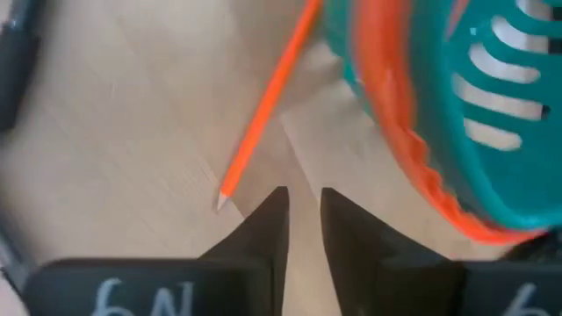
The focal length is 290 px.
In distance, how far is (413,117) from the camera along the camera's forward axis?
3.72 inches

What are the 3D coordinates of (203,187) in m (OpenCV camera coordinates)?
(-0.043, 0.017, 0.158)

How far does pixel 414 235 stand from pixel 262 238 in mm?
232

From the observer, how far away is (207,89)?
0.464 feet

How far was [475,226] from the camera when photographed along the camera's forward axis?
139 millimetres

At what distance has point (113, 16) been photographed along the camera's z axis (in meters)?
0.116

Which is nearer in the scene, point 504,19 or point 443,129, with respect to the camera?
point 443,129

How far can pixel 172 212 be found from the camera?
0.514 feet

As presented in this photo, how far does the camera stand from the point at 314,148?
179mm

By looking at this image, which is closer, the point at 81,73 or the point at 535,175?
the point at 81,73

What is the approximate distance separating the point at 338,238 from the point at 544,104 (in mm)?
182

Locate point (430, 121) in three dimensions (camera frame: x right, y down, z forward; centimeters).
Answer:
(4.9, -1.2, 9.3)

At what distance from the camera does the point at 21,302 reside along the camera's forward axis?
14.1 cm

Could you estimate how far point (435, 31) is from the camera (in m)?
0.072

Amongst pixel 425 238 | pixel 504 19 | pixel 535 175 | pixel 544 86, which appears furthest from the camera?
pixel 425 238

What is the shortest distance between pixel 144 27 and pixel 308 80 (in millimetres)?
85

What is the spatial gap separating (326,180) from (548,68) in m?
0.161
